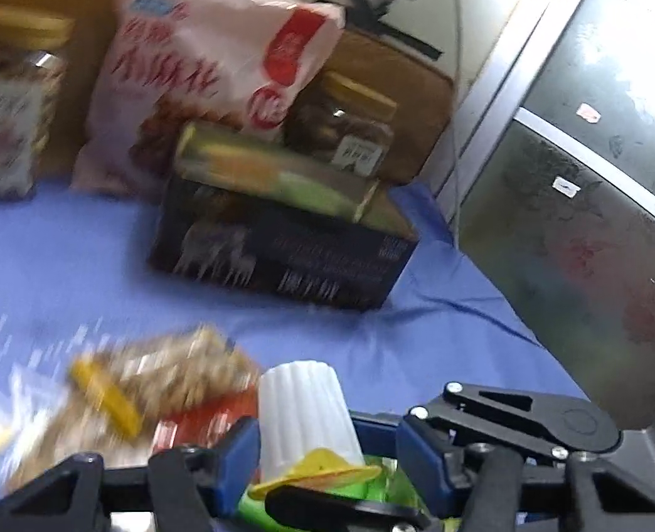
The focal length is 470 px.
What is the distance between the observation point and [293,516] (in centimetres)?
13.6

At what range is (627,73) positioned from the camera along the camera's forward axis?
1.756 feet

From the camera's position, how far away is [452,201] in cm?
74.3

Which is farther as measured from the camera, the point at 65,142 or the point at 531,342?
the point at 531,342

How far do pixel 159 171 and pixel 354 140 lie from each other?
208 millimetres

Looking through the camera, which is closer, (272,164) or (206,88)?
(206,88)

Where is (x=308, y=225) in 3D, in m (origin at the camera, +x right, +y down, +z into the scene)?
(-0.014, -0.030, 0.348)

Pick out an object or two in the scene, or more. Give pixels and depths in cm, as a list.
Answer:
- peanut packet (175, 370): 22.7 cm
- pink snack bag (206, 56): 38.5 cm
- white ribbed jelly cup (303, 420): 14.9 cm
- red packet (206, 420): 21.6 cm
- dark open tin box (288, 244): 35.3 cm
- nut jar (5, 106): 28.3 cm

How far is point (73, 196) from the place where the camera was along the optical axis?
385 mm

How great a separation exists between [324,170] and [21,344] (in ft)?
1.061

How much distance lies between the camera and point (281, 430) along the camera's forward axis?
0.147m

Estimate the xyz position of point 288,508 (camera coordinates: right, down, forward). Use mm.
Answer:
(-13, 78, 137)

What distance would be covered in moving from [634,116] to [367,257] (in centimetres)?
47.7

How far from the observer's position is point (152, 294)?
0.310 meters

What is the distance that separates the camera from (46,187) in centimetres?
37.8

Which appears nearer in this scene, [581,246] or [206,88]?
[206,88]

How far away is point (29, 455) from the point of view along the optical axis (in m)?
0.166

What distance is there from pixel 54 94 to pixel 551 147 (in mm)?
636
